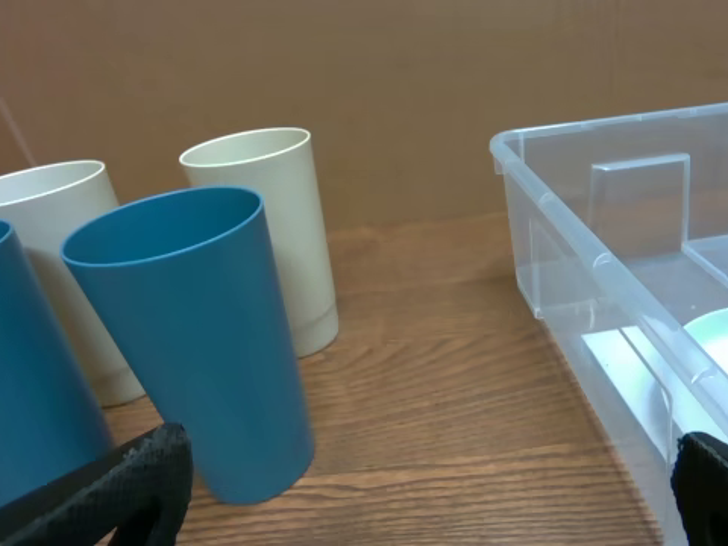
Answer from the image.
Q: If the container at pixel <716, 225> must leave the photo by the nearest side, which way does it travel, left or right?
A: right
Q: Suppose the image is mirrored so that its left and right trade places. Is the blue cup at pixel <167, 258> then on the left or right side?
A: right
